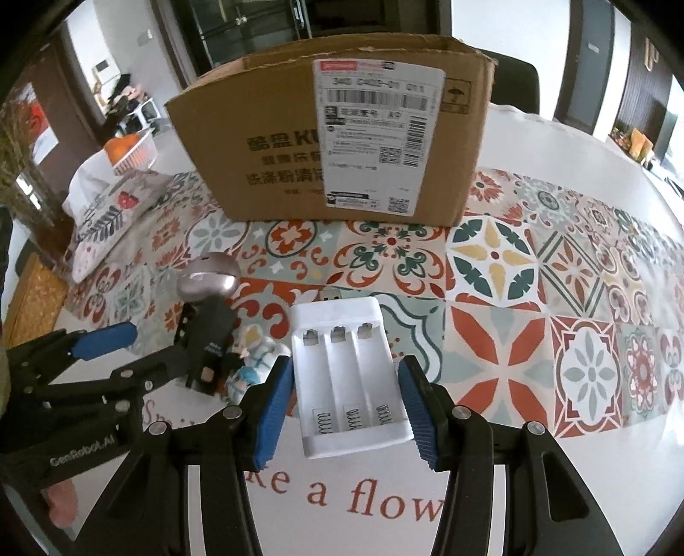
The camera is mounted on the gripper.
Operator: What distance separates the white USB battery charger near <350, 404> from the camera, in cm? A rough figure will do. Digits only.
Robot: 11
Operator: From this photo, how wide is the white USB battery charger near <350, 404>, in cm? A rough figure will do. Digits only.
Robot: 4
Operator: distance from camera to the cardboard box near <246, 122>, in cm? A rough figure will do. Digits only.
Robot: 15
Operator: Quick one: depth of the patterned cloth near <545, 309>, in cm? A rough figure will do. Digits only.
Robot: 17
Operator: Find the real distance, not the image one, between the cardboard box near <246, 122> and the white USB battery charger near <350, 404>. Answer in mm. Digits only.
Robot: 189
